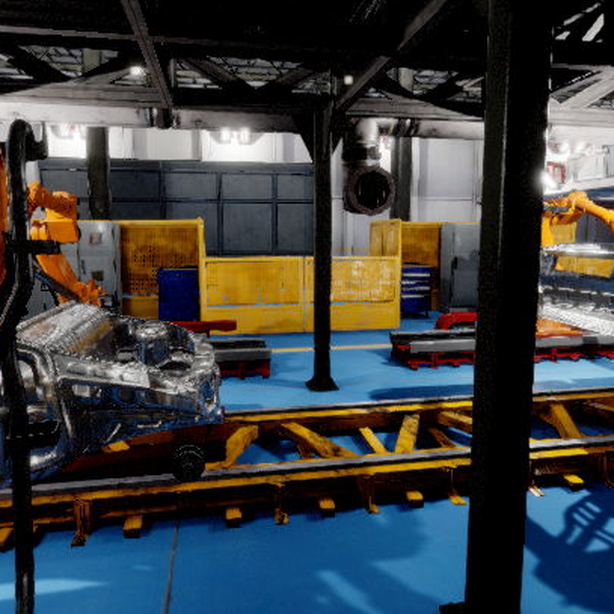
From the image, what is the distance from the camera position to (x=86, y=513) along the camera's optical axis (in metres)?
3.21

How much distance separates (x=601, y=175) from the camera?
64.3 feet

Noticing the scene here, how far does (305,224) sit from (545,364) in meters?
12.0

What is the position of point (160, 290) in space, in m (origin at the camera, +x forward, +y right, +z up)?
(10.09, -3.07, 0.37)

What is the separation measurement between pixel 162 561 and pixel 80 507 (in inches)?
26.9

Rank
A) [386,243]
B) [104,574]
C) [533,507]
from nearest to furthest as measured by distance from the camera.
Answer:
1. [104,574]
2. [533,507]
3. [386,243]

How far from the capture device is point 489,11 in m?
2.06

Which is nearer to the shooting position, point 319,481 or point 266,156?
point 319,481

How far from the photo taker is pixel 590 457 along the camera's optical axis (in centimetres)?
398

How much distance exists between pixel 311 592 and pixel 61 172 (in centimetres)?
1710

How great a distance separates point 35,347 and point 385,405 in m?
3.23

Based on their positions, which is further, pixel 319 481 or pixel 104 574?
pixel 319 481

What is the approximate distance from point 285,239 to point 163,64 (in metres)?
13.5

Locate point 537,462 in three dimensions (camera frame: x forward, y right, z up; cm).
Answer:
(398, 187, -125)

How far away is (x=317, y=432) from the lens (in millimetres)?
4832

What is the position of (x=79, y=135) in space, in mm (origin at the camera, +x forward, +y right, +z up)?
(24794, -11894, 9011)

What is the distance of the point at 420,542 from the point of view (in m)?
3.14

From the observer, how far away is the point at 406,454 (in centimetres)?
377

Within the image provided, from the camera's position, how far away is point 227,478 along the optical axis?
347 cm

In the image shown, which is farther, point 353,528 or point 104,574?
point 353,528

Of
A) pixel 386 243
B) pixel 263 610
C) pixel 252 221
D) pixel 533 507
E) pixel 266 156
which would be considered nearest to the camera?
pixel 263 610

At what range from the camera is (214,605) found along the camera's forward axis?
2605 millimetres

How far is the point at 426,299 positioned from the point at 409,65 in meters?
6.33
